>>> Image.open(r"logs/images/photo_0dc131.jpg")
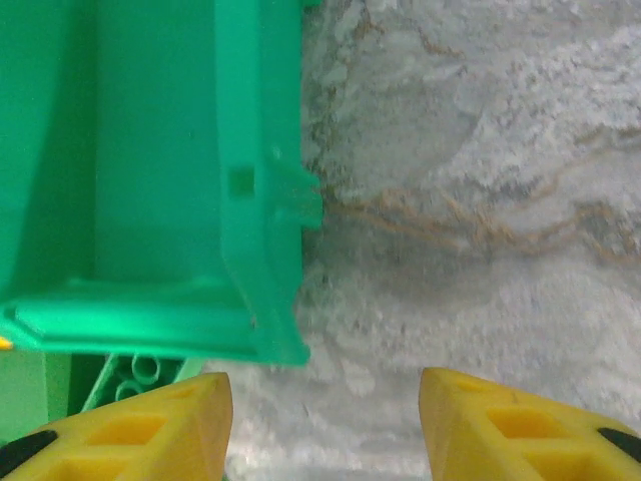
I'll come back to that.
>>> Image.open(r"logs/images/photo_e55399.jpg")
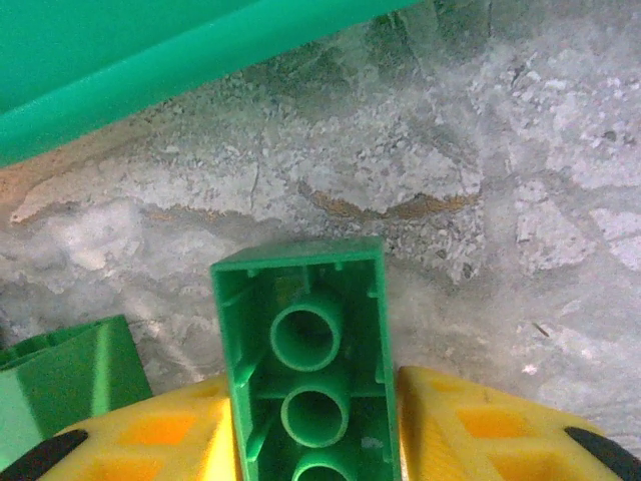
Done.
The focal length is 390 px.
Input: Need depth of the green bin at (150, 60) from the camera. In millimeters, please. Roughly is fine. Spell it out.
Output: fifty-seven millimetres
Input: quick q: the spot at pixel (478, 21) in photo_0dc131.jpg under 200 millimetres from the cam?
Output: yes
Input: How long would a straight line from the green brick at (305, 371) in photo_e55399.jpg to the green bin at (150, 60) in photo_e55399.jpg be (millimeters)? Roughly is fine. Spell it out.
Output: sixty-two millimetres
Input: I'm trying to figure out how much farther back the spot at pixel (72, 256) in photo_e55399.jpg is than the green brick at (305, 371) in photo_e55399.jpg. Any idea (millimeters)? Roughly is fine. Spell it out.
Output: twenty-four millimetres
